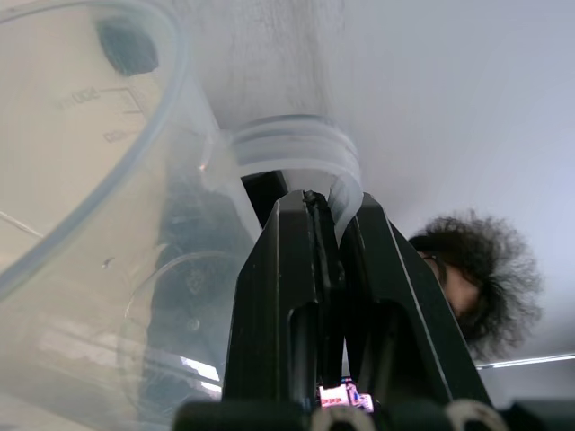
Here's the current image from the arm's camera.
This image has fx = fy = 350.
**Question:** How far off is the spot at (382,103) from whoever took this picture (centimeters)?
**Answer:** About 82.5 centimeters

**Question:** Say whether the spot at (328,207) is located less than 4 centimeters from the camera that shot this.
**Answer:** Nope

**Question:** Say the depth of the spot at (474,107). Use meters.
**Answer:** About 0.816 meters

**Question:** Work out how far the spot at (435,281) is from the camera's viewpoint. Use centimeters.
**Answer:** About 6.3 centimeters

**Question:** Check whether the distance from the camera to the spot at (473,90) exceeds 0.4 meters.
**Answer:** Yep

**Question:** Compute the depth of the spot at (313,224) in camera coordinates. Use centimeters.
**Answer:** About 7.1 centimeters

